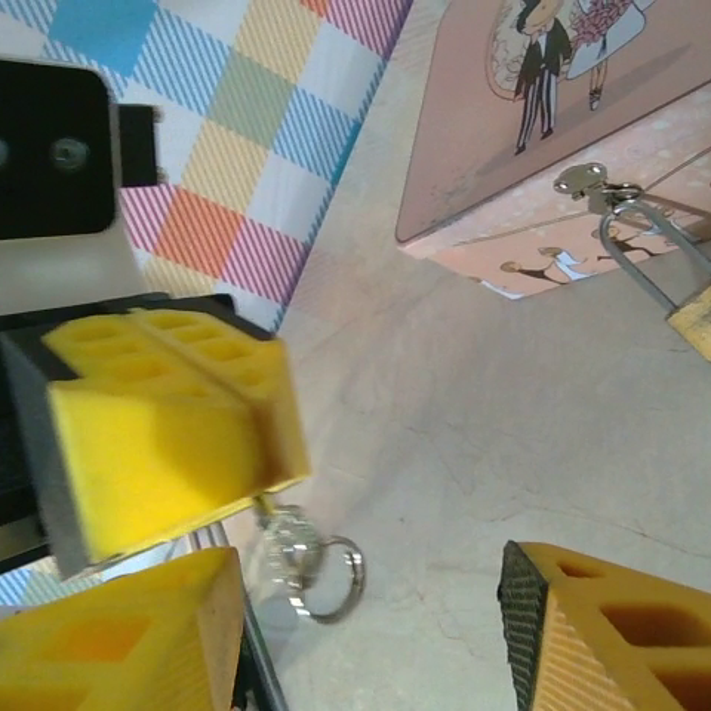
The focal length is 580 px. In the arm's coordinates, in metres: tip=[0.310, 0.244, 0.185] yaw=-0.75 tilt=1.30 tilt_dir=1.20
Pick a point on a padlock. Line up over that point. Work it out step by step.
Padlock: pixel (707, 311)
Where the gripper would land: right of the image
Offset right in the image ≈ 0.016 m (as if seen from straight overhead; perspective puts the point's pixel left of the landing spot)
Offset up in the image ≈ 0.120 m
Image right, in the arm's axes = (cos(yaw), sin(yaw)) = (cos(-0.75), sin(-0.75)) = (0.732, -0.682)
Image up, in the arm's axes = (-sin(yaw), cos(yaw)) = (0.682, 0.732)
Move = offset right × image right + offset up × image up = 0.016 × (0.732, -0.682) + 0.120 × (0.682, 0.732) = (0.094, 0.077) m
Target = tip + move = (0.310, 0.244) + (0.094, 0.077) = (0.404, 0.321) m
Distance to move = √(0.094² + 0.077²) = 0.122 m
Lined up to begin with (within 0.02 m)? 0.122 ≥ 0.02, so no
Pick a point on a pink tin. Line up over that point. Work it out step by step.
Pink tin: pixel (667, 104)
Where the gripper would land: right of the image
Offset right in the image ≈ 0.052 m (as if seen from straight overhead; perspective puts the point's pixel left of the landing spot)
Offset up in the image ≈ 0.151 m
Image right, in the arm's axes = (cos(yaw), sin(yaw)) = (cos(-0.75), sin(-0.75)) = (0.732, -0.682)
Image up, in the arm's axes = (-sin(yaw), cos(yaw)) = (0.682, 0.732)
Move = offset right × image right + offset up × image up = 0.052 × (0.732, -0.682) + 0.151 × (0.682, 0.732) = (0.141, 0.075) m
Target = tip + move = (0.310, 0.244) + (0.141, 0.075) = (0.451, 0.319) m
Distance to move = √(0.141² + 0.075²) = 0.160 m
Lined up to begin with (within 0.02 m)? 0.160 ≥ 0.02, so no
